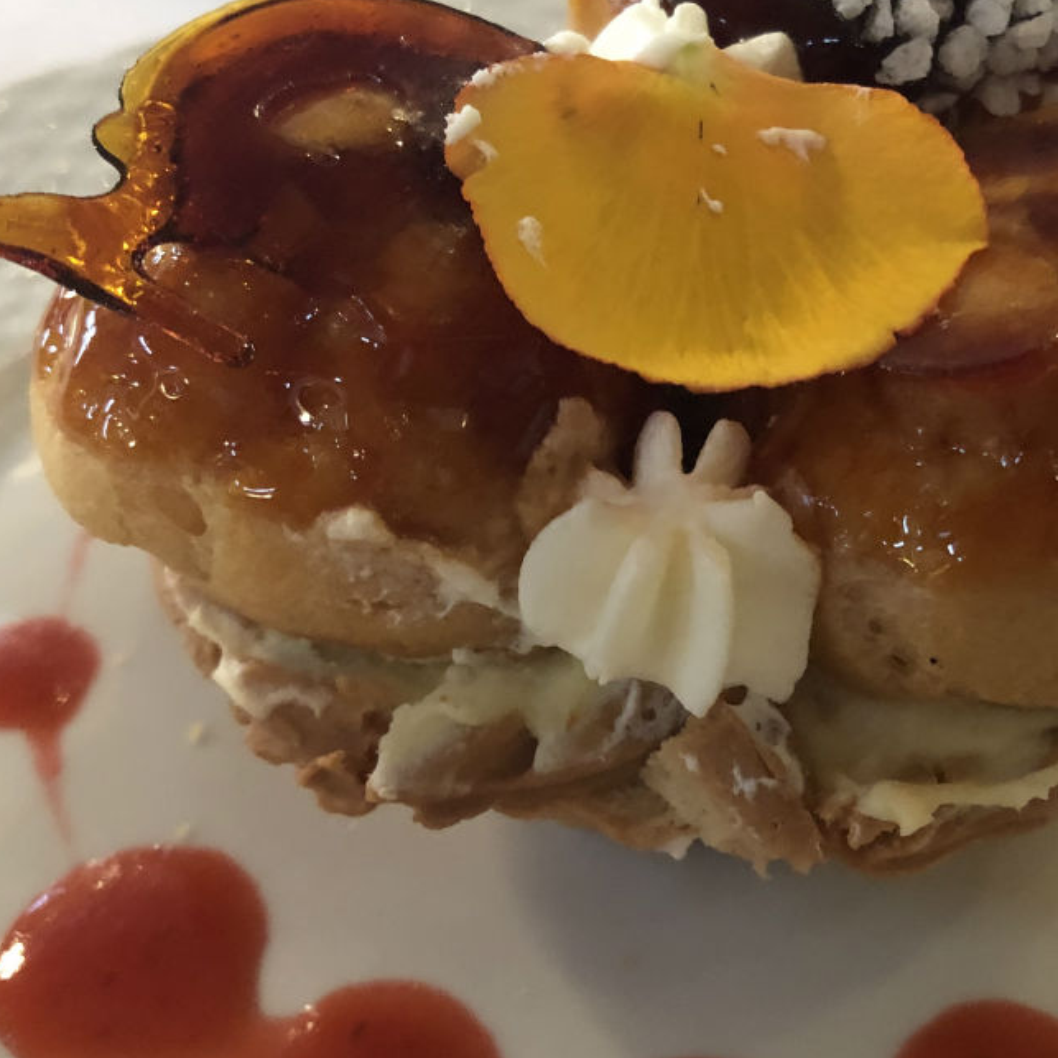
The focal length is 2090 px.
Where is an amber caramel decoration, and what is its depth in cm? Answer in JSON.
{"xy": [242, 145], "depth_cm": 14.9}
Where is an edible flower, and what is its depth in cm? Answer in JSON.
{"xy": [709, 206], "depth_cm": 13.8}
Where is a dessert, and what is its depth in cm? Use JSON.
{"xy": [723, 357], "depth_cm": 13.5}
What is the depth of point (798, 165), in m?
0.141
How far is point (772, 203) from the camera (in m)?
0.139
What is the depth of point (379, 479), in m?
0.143
